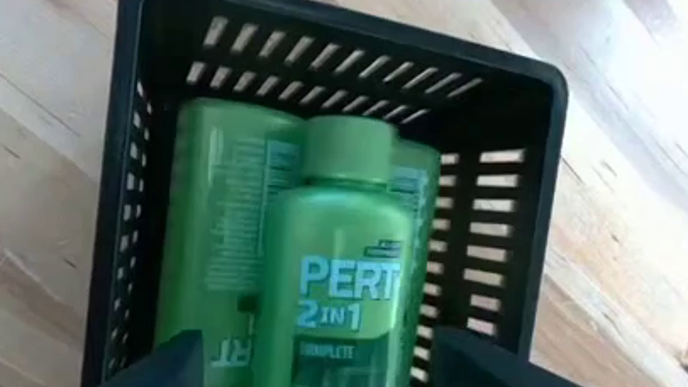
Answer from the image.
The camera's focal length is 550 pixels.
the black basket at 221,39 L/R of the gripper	left
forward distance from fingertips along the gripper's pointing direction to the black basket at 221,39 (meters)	0.04
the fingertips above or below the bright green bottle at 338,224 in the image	below
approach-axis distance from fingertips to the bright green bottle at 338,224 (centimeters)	3
